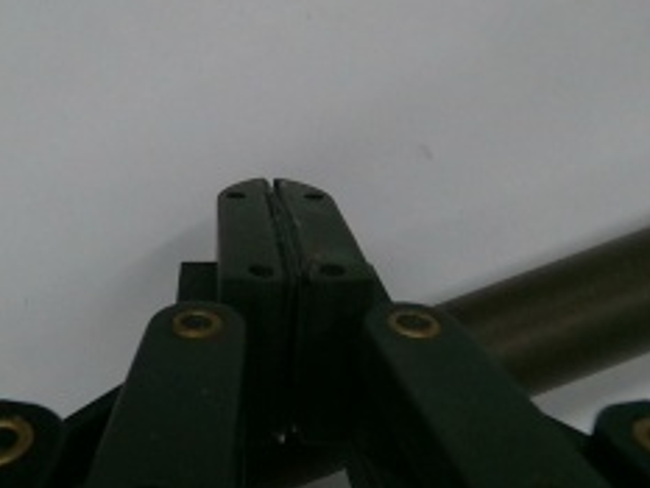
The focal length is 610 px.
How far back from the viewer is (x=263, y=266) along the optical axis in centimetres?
8.2

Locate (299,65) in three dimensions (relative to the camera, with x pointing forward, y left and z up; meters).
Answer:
(0.139, 0.006, 0.041)

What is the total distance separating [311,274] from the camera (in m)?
0.079

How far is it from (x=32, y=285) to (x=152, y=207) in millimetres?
29

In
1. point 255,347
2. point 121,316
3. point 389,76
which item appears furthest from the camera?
point 389,76

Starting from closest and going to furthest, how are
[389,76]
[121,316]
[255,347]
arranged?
[255,347] < [121,316] < [389,76]

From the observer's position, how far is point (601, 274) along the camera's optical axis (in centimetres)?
9.6

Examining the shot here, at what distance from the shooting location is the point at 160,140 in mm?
131

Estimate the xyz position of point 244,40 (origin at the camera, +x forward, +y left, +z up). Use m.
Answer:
(0.142, 0.020, 0.049)

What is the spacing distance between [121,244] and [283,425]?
0.057m

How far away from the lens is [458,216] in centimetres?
12.5

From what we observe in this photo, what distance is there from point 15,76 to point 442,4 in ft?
0.341

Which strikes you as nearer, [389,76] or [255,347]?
[255,347]

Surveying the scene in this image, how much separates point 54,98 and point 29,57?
16mm

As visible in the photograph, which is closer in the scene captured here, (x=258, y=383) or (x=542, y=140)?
(x=258, y=383)

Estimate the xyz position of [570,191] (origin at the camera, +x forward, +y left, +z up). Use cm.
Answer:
(12.8, -4.7, 1.1)

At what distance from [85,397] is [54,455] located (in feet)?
0.185

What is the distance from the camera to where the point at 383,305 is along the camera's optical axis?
80mm

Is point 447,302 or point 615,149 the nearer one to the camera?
point 447,302

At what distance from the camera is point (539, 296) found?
0.095 metres

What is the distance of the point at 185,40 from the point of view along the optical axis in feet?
0.466

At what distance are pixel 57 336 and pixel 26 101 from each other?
60mm

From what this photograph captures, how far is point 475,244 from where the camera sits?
0.123 metres
